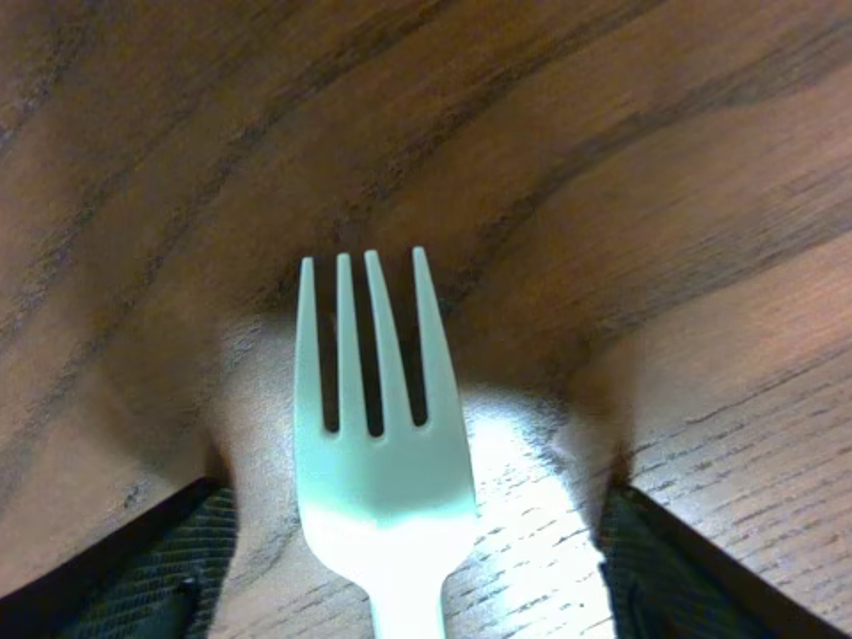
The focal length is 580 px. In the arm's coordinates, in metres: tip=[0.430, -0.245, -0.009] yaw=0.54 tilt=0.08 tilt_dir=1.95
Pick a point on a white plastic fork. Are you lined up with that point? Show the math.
White plastic fork: pixel (386, 487)
Where the gripper would land: (412, 528)
Error right in the picture ≈ -0.004 m
Error up in the picture ≈ 0.015 m
Picture right, in the arm's axes = (cos(yaw), sin(yaw)) = (cos(0.54), sin(0.54)) = (0.858, 0.514)
Picture up, in the arm's axes = (-sin(yaw), cos(yaw)) = (-0.514, 0.858)
Move = error right × picture right + error up × picture up = -0.004 × (0.858, 0.514) + 0.015 × (-0.514, 0.858) = (-0.011, 0.011) m
New position = tip + move = (0.430, -0.245) + (-0.011, 0.011) = (0.419, -0.234) m
Distance to move = √((-0.011)² + 0.011²) = 0.016 m
Lined up (within 0.02 m)? 0.016 < 0.02, so yes
